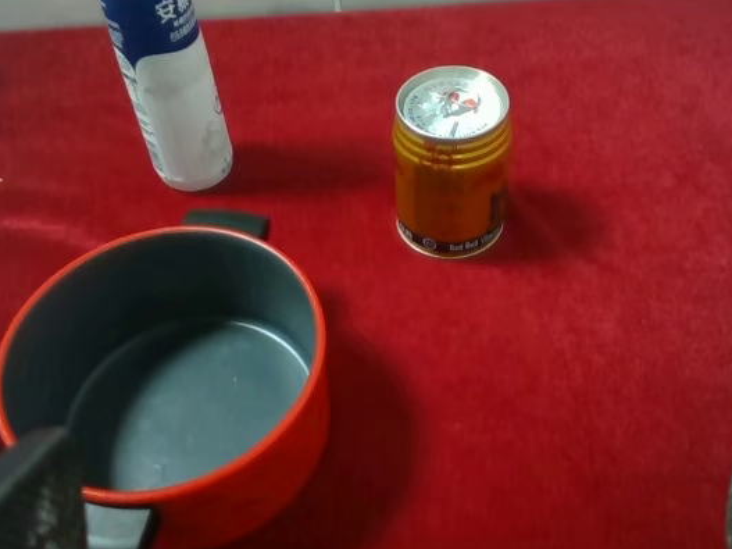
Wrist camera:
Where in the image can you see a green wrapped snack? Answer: I can't find the green wrapped snack in this picture.
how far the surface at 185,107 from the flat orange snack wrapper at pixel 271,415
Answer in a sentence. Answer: This image doesn't seem to have a flat orange snack wrapper in it.
